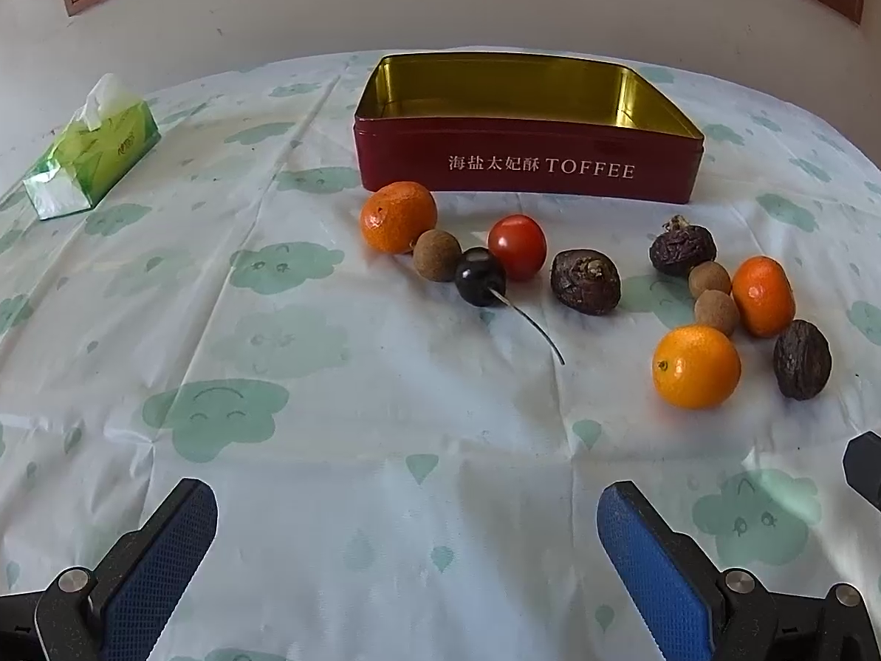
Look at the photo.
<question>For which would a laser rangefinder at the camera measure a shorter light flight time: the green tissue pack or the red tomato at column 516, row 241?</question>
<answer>the red tomato</answer>
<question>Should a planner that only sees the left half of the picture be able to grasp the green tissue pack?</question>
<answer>yes</answer>
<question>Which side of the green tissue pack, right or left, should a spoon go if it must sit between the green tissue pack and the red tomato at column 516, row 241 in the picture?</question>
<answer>right</answer>
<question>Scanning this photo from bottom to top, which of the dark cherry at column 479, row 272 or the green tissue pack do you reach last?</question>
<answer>the green tissue pack</answer>
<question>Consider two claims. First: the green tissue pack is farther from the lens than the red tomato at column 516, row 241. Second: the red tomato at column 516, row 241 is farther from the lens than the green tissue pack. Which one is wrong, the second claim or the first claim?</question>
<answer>the second claim</answer>
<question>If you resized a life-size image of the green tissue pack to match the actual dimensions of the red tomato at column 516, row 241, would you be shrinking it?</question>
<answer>yes</answer>
